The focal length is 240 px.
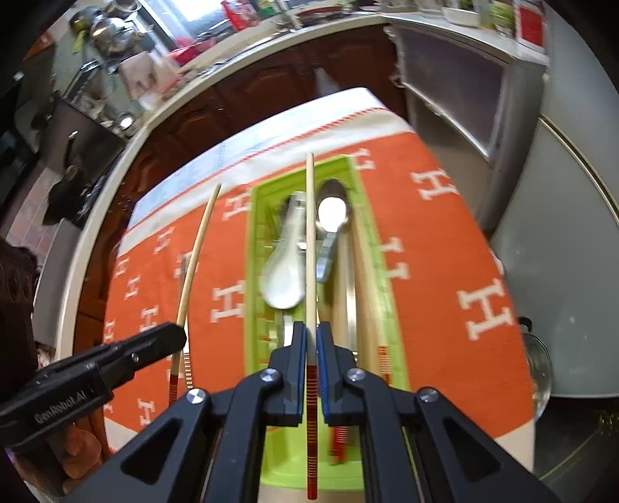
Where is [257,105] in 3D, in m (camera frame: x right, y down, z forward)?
(-0.214, -0.660, 0.790)

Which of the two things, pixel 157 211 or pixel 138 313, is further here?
pixel 157 211

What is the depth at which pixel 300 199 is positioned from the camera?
0.801 feet

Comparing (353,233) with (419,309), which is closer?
(419,309)

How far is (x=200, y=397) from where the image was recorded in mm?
63

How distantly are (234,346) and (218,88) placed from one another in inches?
37.14

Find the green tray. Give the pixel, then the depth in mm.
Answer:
[257, 231], 238 mm

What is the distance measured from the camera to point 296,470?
15.6 centimetres

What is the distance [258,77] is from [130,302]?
34.50 inches

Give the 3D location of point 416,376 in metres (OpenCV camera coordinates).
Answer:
(0.087, 0.090, 0.166)

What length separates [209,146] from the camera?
0.896 metres

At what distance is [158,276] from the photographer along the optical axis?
33.8cm

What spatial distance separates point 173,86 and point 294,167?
1.149m

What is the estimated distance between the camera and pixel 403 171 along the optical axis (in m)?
0.252

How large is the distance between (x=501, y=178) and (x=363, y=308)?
611 mm

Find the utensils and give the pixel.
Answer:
(293, 255)

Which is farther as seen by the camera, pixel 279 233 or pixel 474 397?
pixel 279 233

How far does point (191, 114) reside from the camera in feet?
2.436

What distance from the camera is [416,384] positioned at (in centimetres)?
16.3
